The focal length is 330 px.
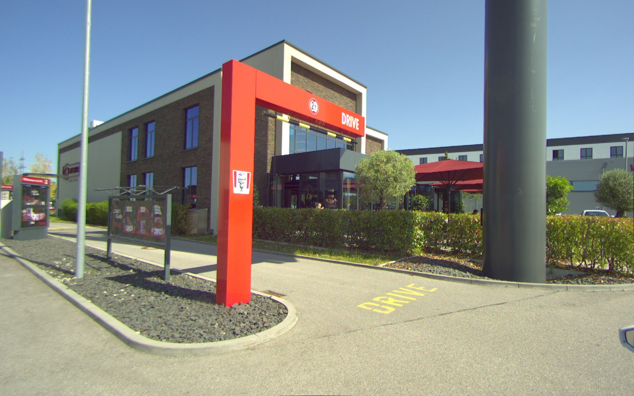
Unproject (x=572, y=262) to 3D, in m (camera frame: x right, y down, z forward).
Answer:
(5.94, 1.40, 7.62)

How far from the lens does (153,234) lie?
6417 mm

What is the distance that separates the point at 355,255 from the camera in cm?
848

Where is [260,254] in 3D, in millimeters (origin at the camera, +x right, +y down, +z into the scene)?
(-1636, 1444, 9014)

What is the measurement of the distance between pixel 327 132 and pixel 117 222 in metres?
5.50

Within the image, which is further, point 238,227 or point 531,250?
point 531,250

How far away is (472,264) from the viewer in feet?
27.5

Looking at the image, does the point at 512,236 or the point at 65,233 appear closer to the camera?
the point at 512,236

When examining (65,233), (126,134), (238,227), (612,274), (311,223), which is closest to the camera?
(238,227)

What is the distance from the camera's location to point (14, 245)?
31.1ft

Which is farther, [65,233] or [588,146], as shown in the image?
[588,146]

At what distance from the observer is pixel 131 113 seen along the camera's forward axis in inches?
805

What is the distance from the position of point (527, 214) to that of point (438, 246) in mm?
3246

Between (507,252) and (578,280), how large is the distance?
1.24 m

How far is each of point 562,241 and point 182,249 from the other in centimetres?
1063

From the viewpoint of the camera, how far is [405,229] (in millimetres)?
9037

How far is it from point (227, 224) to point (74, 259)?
5461 millimetres

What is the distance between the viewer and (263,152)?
54.0ft

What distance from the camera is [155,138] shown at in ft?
59.5

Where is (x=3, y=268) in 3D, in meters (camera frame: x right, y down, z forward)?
(-6.46, 1.35, 6.65)

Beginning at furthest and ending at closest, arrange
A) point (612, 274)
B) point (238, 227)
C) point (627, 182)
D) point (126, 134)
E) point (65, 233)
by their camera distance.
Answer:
point (126, 134)
point (65, 233)
point (627, 182)
point (612, 274)
point (238, 227)

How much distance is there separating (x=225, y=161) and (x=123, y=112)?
69.2 feet

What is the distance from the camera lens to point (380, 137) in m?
25.3
